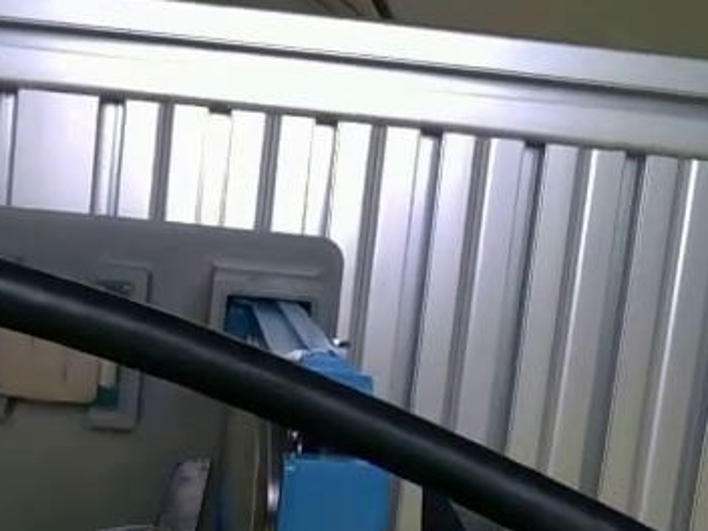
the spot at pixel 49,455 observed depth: 28.1 cm
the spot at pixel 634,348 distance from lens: 32.3 cm
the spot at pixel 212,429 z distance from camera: 29.0 cm
